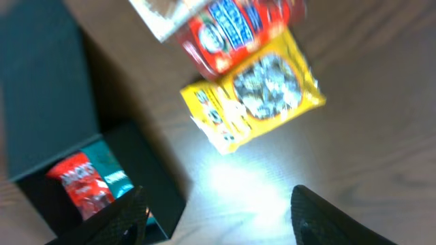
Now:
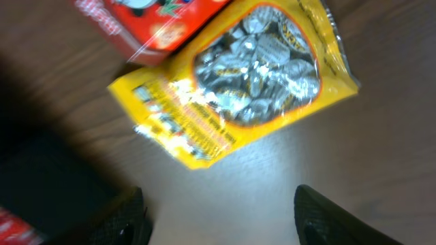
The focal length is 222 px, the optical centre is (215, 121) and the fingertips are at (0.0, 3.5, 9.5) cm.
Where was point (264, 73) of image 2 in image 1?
[271, 87]
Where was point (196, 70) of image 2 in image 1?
[235, 84]
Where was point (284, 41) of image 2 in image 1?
[281, 71]
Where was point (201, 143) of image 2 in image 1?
[232, 130]
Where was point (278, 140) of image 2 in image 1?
[279, 134]
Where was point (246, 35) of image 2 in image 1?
[262, 67]
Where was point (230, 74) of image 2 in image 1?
[253, 88]
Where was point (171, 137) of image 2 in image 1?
[213, 126]
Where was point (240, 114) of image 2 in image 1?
[256, 111]
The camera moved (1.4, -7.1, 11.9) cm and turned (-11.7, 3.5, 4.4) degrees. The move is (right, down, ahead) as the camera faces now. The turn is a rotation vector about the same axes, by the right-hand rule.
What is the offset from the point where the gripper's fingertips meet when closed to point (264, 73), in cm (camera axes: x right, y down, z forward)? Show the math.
Match in image 1: (271, 87)
Lens distortion: small
Without the rotation = (271, 87) rotated by (11.7, -3.5, -4.4) degrees = (255, 35)
Disparity in y = 35 − 73 = -38 px
Pixels from centre = 35 − 121 = -86 px
Depth = (focal length × move down − pixels from centre × move ahead) ÷ disparity = (222 × (-7.1) − (-86) × 11.9) ÷ (-38) = (-1576.2 − (-1023.4)) ÷ (-38) = -552.8 ÷ (-38) = 14.5 cm
Right of the camera = (x − centre x) × depth ÷ focal length = (264 − 215) × 14.5 ÷ 222 = 3.2 cm
Down from the camera = (y − centre y) × depth ÷ focal length = (73 − 121) × 14.5 ÷ 222 = -3.1 cm
From the fingertips = (right, down, depth) − fingertips = (3.2, -3.1, 14.5) − (0.0, 3.5, 9.5) = (3.2, -6.6, 5.0) cm
Between the fingers? no
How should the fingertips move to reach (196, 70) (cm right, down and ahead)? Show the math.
Match in image 1: (235, 84)
Lens distortion: small
Without the rotation = (235, 84) rotated by (11.7, -3.5, -4.4) degrees = (217, 34)
Disparity in y = 34 − 70 = -36 px
Pixels from centre = 34 − 121 = -87 px
Depth = (focal length × move down − pixels from centre × move ahead) ÷ disparity = (222 × (-7.1) − (-87) × 11.9) ÷ (-36) = (-1576.2 − (-1035.3)) ÷ (-36) = -540.9 ÷ (-36) = 15.0 cm
Right of the camera = (x − centre x) × depth ÷ focal length = (196 − 215) × 15.0 ÷ 222 = -1.3 cm
Down from the camera = (y − centre y) × depth ÷ focal length = (70 − 121) × 15.0 ÷ 222 = -3.4 cm
From the fingertips = (right, down, depth) − fingertips = (-1.3, -3.4, 15.0) − (0.0, 3.5, 9.5) = (-1.3, -6.9, 5.5) cm
Between the fingers? no
